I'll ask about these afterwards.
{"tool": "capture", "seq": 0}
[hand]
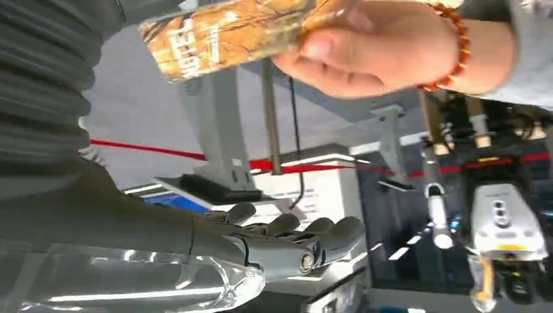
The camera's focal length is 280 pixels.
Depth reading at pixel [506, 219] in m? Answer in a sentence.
Along the camera's viewing axis, pixel [506, 219] is 1.42 m out.

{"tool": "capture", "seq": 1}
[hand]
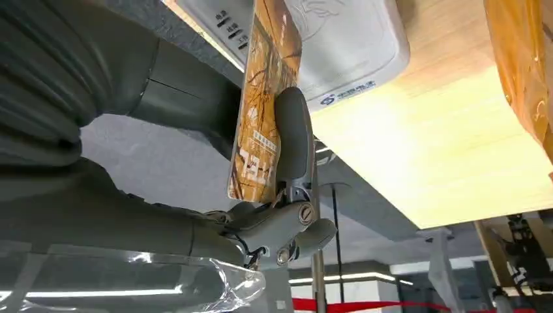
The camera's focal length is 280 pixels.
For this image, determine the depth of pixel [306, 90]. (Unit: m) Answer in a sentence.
Pixel [306, 90] appears at a camera distance of 0.18 m.

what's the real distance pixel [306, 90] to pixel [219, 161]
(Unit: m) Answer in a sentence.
The distance from pixel [306, 90] to pixel [219, 161] is 1.80 m.

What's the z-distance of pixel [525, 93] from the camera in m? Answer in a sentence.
The camera sees pixel [525, 93] at a depth of 0.14 m.

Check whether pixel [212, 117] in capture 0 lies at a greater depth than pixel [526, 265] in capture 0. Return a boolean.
False

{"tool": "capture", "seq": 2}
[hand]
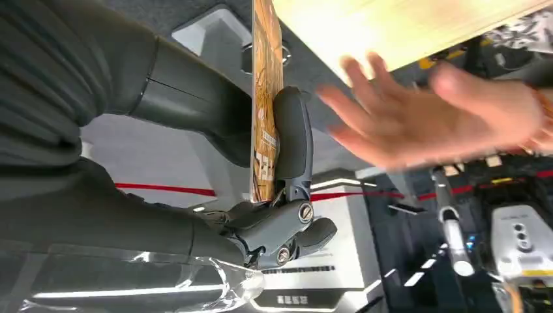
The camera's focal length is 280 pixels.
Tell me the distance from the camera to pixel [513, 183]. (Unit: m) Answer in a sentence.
From the viewpoint of this photo, pixel [513, 183] is 1.50 m away.

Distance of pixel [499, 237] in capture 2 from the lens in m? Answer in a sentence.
The depth of pixel [499, 237] in capture 2 is 1.43 m.

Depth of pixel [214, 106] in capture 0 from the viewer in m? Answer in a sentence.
Seen from the camera, pixel [214, 106] in capture 0 lies at a depth of 1.15 m.

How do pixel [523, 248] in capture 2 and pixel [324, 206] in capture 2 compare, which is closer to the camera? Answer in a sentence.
Pixel [523, 248] in capture 2 and pixel [324, 206] in capture 2 differ in depth, and the closer of them is pixel [523, 248] in capture 2.

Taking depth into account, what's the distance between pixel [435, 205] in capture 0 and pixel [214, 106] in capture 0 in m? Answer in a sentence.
The distance of pixel [435, 205] in capture 0 from pixel [214, 106] in capture 0 is about 1.39 m.

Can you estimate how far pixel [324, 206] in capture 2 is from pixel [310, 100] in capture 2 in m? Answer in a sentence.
Between pixel [310, 100] in capture 2 and pixel [324, 206] in capture 2, the distance is 3.38 m.

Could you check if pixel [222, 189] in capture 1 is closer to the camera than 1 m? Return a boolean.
False

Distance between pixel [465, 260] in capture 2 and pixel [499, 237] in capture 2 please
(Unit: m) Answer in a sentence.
Pixel [465, 260] in capture 2 and pixel [499, 237] in capture 2 sit about 0.22 m from each other.

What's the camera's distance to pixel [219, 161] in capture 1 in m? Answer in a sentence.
Seen from the camera, pixel [219, 161] in capture 1 lies at a depth of 1.93 m.

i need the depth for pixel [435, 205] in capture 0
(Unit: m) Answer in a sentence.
Judging by eye, pixel [435, 205] in capture 0 is 1.65 m from the camera.

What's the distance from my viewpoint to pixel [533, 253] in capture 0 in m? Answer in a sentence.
From the lens, pixel [533, 253] in capture 0 is about 1.37 m away.

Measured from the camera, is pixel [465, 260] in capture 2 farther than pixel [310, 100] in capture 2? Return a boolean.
False

